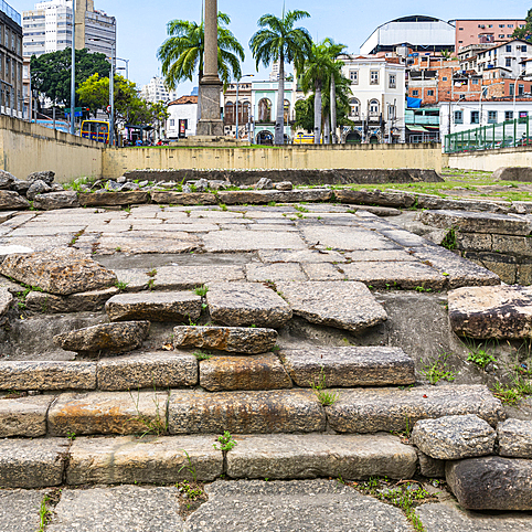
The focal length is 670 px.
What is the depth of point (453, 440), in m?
2.574
